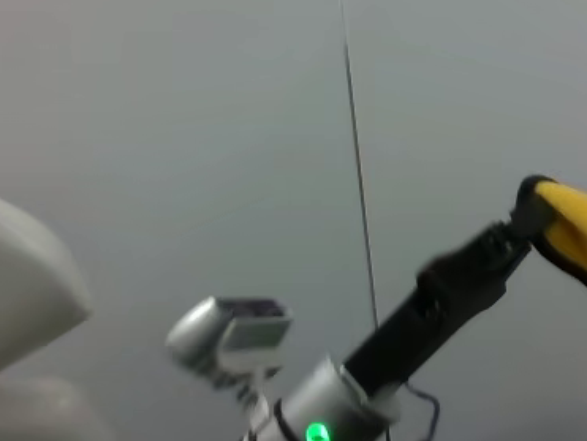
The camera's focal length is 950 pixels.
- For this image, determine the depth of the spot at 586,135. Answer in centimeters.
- About 82 centimeters
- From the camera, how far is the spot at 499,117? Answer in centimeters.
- About 82 centimeters
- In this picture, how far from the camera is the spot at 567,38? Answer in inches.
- About 32 inches
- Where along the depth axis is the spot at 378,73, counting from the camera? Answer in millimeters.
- About 808 millimeters
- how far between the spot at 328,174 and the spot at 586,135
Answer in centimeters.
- About 23 centimeters
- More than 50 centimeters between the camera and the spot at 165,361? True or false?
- True
